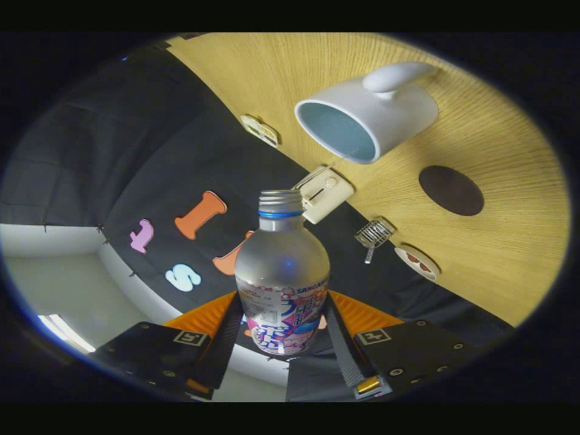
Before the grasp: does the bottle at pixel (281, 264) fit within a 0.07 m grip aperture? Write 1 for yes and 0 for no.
1
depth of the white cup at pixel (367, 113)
around 7.6 cm
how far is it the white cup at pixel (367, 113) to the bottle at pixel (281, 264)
around 10.2 cm
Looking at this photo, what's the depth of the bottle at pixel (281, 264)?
around 10.4 cm
